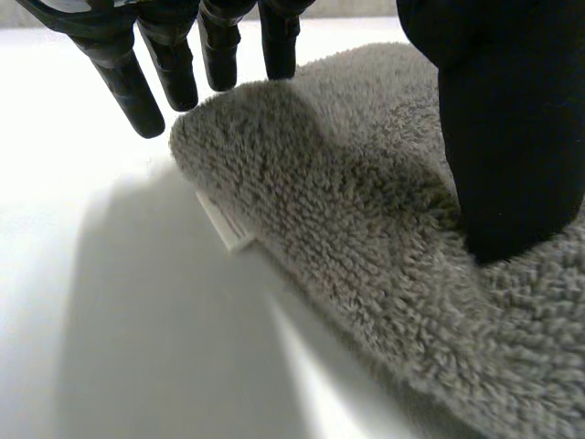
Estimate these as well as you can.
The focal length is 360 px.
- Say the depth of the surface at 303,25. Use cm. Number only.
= 63.7
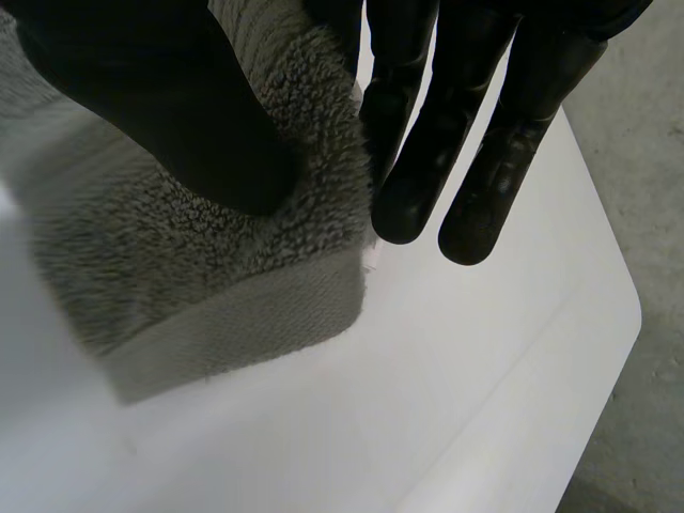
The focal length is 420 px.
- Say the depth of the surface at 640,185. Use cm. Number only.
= 56.7
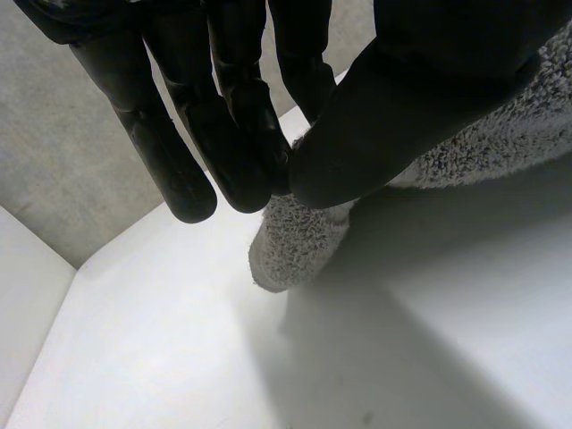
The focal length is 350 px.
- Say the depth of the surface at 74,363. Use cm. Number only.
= 36.9
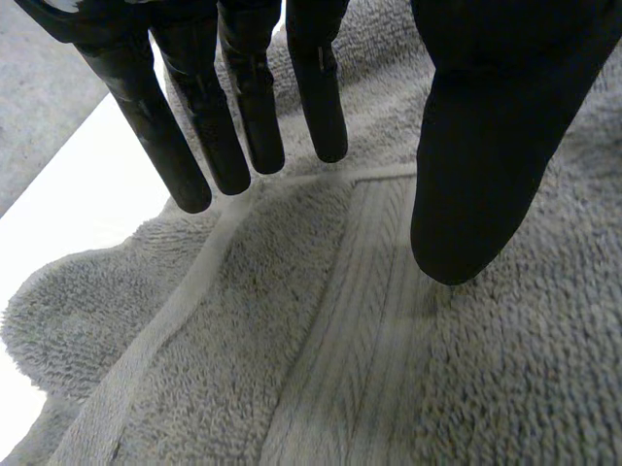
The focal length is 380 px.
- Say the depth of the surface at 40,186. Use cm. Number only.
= 48.4
